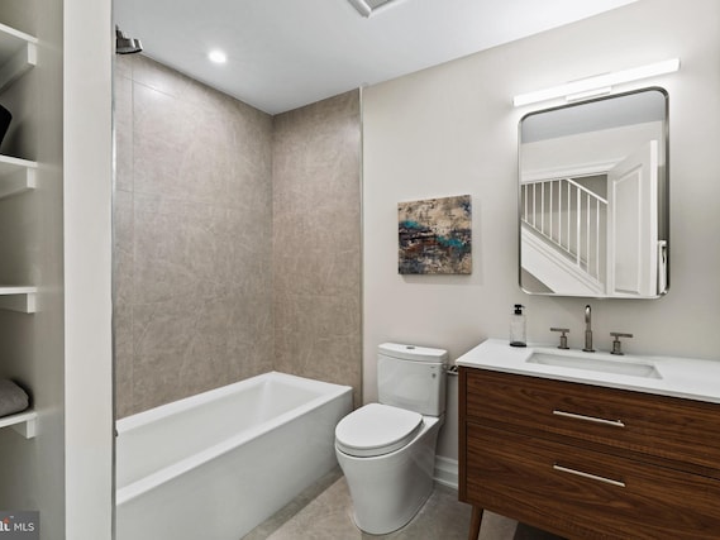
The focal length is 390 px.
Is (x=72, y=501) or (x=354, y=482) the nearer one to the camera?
(x=72, y=501)

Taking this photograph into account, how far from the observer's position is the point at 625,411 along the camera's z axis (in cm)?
133

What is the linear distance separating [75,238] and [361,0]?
1.50 metres

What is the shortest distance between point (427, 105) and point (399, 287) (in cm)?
111

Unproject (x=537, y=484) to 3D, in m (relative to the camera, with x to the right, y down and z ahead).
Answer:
(0.67, 0.82, 1.48)

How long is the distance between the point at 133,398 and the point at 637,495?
2303 millimetres

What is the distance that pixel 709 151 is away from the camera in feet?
5.33

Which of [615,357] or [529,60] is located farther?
[529,60]

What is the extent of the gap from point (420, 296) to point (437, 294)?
11 cm

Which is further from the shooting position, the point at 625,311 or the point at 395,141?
the point at 395,141

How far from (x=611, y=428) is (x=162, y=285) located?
225 cm

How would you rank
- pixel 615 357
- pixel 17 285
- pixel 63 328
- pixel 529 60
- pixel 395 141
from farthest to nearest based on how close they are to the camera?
1. pixel 395 141
2. pixel 529 60
3. pixel 615 357
4. pixel 17 285
5. pixel 63 328

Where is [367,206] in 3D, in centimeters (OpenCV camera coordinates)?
(5, -42, 257)

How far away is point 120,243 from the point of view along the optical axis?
2.03 metres

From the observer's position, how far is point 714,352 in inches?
63.9

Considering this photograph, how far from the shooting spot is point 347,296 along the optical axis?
8.65 ft

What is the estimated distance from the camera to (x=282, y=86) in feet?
8.26

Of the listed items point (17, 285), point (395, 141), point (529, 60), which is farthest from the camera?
point (395, 141)

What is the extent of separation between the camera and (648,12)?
5.67 feet

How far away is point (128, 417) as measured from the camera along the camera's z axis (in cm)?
208

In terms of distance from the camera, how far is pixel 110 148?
108 cm

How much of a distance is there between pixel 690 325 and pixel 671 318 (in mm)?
69

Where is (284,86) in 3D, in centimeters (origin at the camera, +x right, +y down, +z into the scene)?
(-49, -119, 252)
